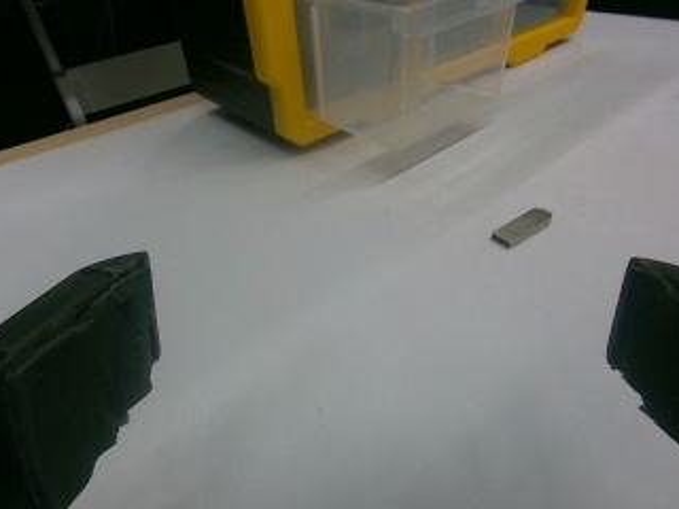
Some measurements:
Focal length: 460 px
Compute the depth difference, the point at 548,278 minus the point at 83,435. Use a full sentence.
Along the optical axis, the point at 548,278 is offset behind the point at 83,435 by 5.9 inches.
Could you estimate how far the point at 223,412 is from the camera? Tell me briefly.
The scene depth at the point at 223,412 is 6.9 inches.
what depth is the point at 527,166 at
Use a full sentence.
The image puts the point at 527,166 at a depth of 11.8 inches.
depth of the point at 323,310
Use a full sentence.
Looking through the camera, the point at 323,310 is about 8.4 inches away.
